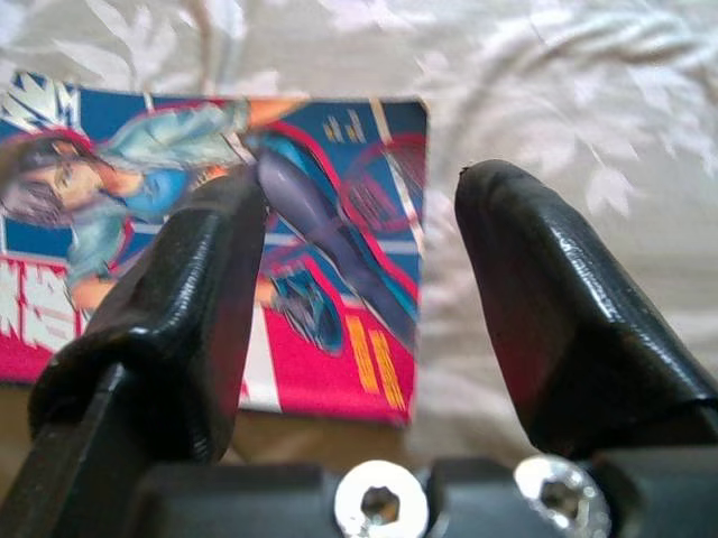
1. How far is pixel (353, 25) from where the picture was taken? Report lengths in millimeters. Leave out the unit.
276
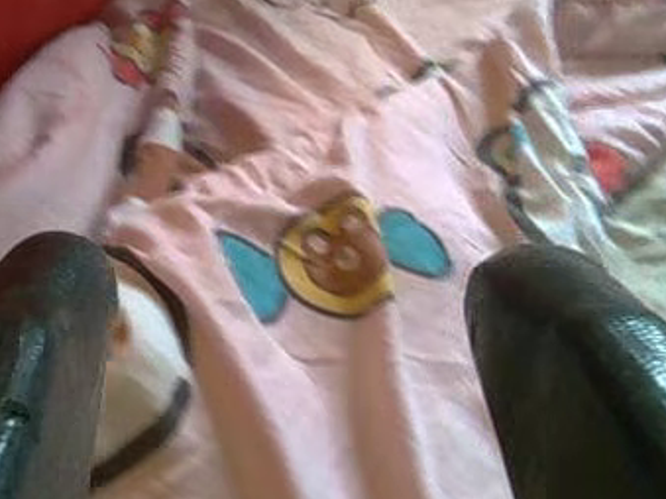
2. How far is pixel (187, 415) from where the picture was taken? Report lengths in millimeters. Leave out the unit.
328
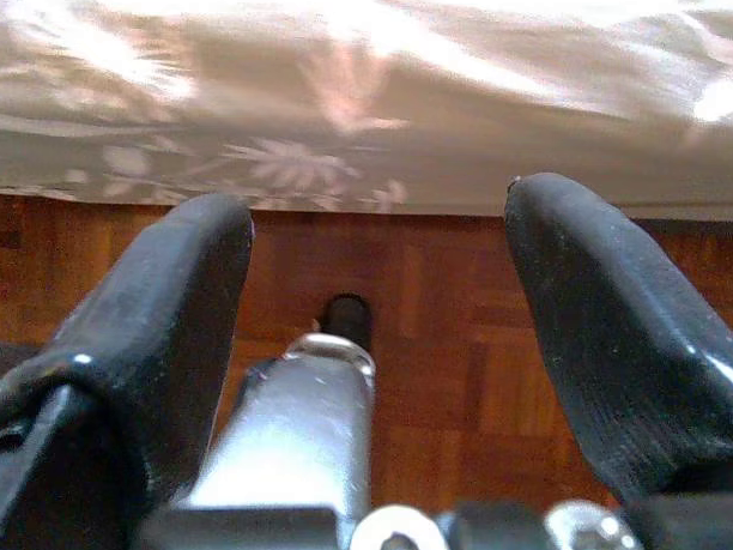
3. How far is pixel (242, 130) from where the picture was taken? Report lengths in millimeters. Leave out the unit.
277
